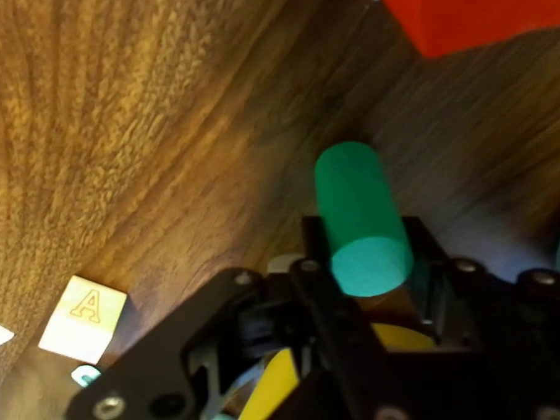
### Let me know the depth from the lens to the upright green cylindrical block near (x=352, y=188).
6.3 inches or so.

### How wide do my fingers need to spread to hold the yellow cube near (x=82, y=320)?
Maybe 1.3 inches.

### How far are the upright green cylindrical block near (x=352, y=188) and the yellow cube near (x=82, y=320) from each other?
Approximately 6.1 inches.

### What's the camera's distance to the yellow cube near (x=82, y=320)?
That's 9.0 inches.

